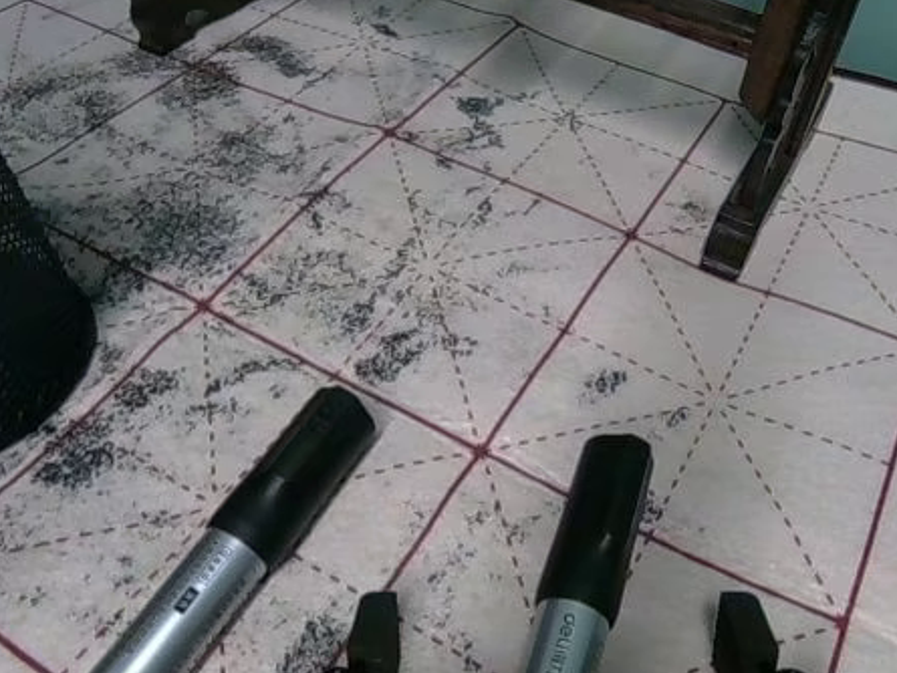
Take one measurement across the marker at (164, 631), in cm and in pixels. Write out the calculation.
Physical span: about 1.5 cm
Opposite edges: (141, 613), (198, 658)
Apparent span = sqrt((198 - 141)^2 + (658 - 613)^2) = 73 px
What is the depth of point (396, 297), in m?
0.25
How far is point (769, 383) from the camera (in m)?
0.23
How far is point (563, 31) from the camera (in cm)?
35.0
